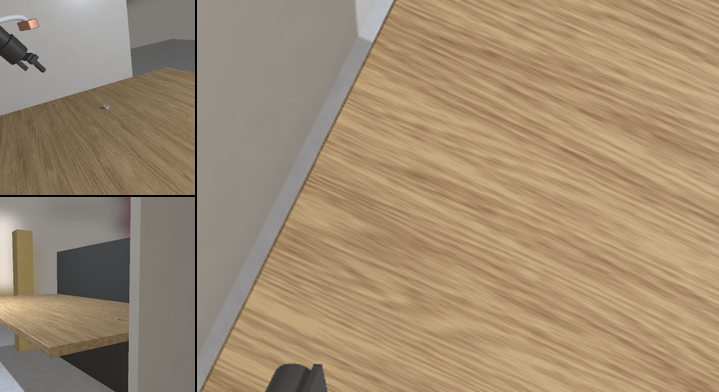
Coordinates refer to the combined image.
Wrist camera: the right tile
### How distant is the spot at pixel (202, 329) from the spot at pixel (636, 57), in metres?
0.923 m

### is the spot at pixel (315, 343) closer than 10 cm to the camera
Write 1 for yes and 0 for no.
0

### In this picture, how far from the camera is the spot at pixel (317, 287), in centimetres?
25.7 cm

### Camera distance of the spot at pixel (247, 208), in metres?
0.950 m

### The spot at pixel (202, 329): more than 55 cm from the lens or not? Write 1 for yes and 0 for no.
1

